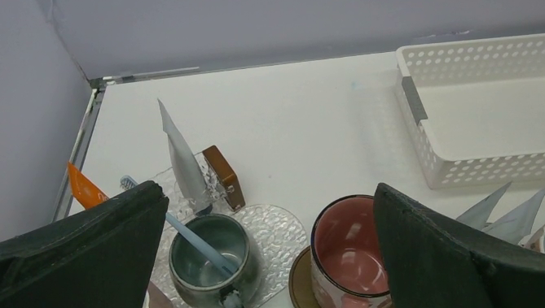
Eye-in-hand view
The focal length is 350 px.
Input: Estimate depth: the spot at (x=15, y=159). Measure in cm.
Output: 47.5 centimetres.
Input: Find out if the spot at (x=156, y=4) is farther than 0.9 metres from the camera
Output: No.
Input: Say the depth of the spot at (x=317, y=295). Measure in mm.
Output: 353 millimetres.
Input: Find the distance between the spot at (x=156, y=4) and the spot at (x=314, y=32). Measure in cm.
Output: 27.2 centimetres.
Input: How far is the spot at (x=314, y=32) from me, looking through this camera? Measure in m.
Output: 0.628 metres.
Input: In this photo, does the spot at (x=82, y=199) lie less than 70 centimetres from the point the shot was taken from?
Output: Yes.
